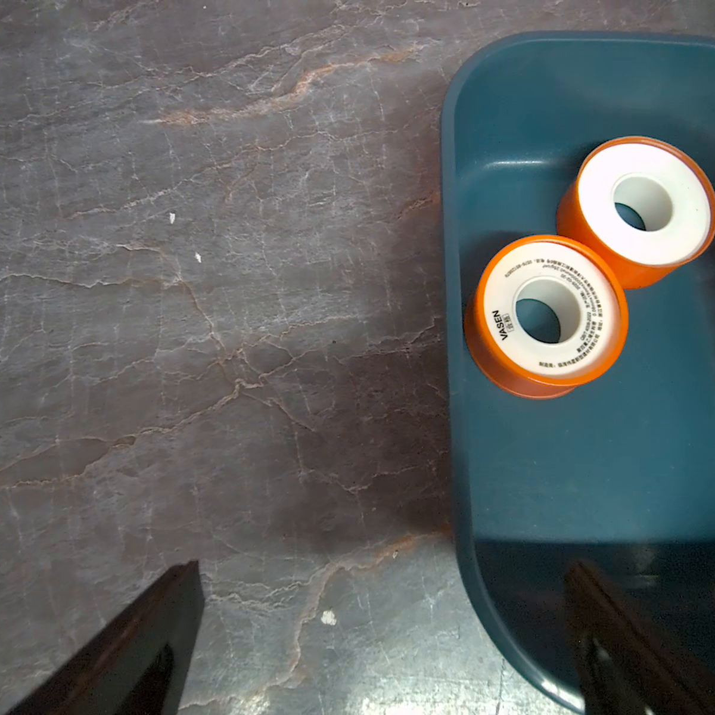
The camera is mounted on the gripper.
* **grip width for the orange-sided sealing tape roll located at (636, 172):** 7 cm
